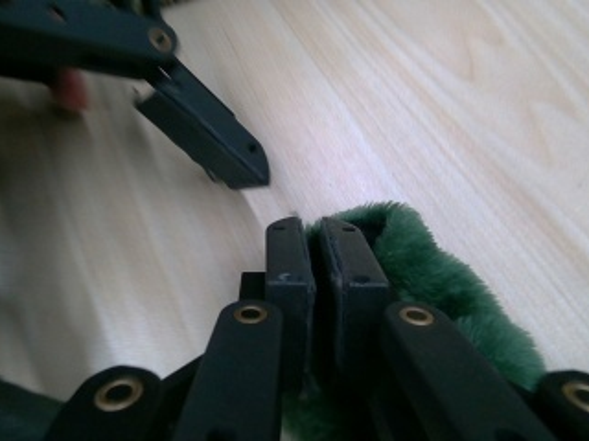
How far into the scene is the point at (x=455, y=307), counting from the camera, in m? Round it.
0.09 metres.
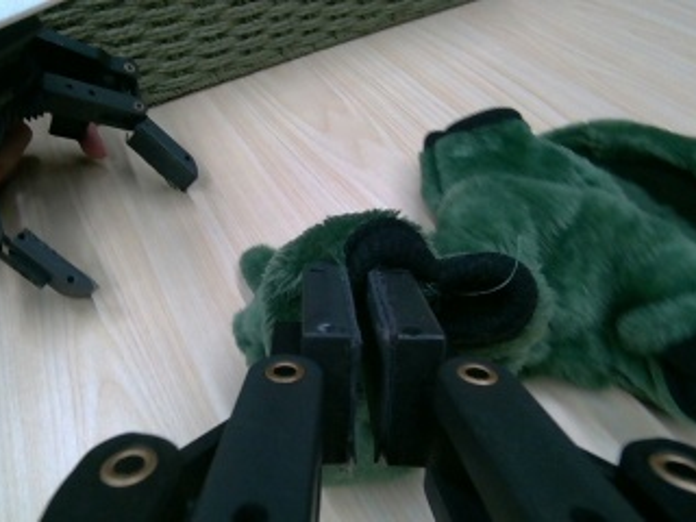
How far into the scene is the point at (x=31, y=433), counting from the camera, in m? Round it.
0.18 metres.
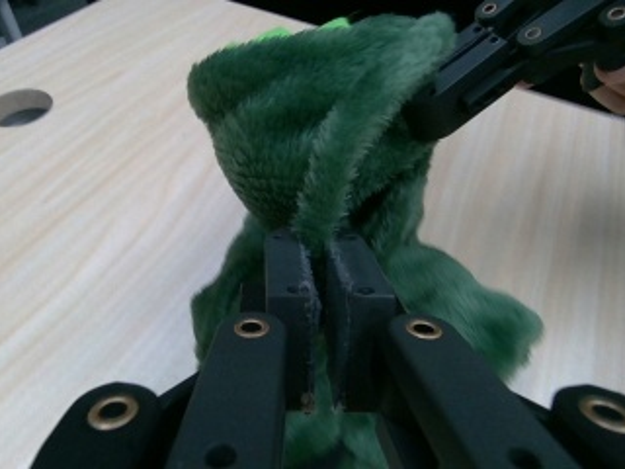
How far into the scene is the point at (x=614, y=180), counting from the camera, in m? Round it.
0.33 metres.
